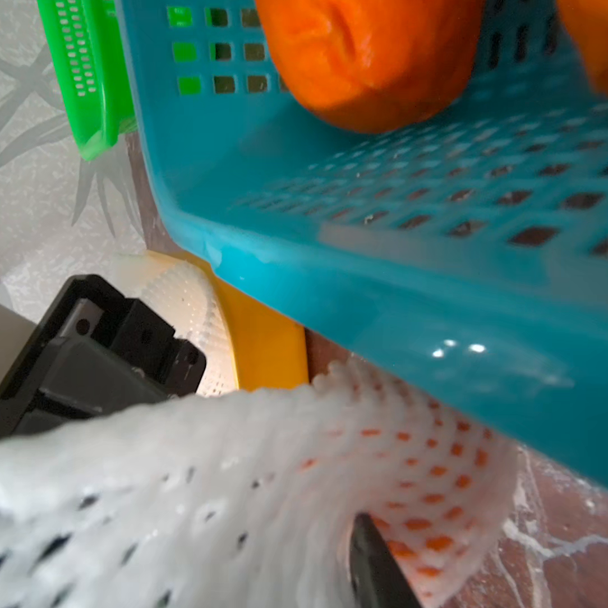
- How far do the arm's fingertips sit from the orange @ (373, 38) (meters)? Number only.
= 0.121
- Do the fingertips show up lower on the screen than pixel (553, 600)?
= no
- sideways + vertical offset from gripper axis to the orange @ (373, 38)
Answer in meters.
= right by 0.022 and up by 0.103
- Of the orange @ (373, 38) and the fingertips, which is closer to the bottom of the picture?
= the fingertips
